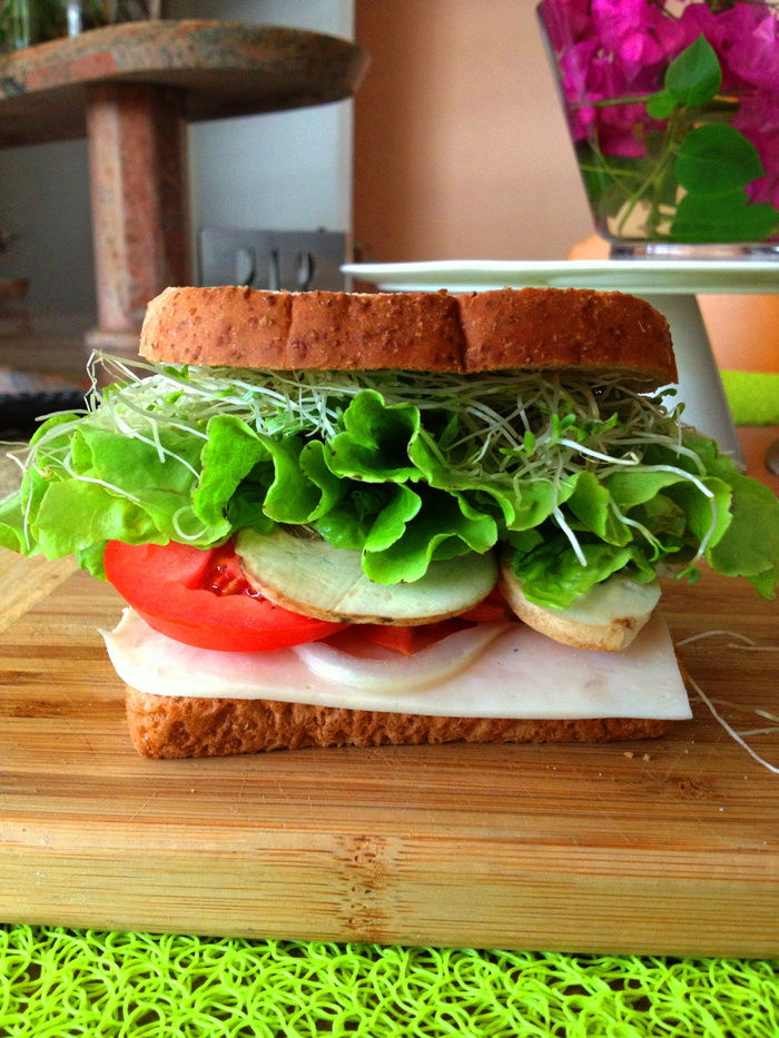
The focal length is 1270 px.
Query: What's the distance to the bottom bread slice at <332, 725> from the camera position? A rough figure will do.
Result: 252 mm
Query: What distance separates the toasted bread slice at <412, 330> from the camera? A rough figure will do.
Result: 240 mm
Query: What's the distance from my viewpoint to the point at <219, 381>? A rough figure will do.
Result: 261 mm
Query: How far does the camera sit from the red tomato slice at <204, 599>? A rough figure will do.
Result: 251 mm
Query: How far would I have to move to get from the point at <603, 666> to the bottom bread slice at <332, 725> in a straight line? A rough figure will do.
Result: 56 mm
Query: What is the depth value of the white cheese slice at <462, 693>? A rough figure will do.
Result: 252 mm
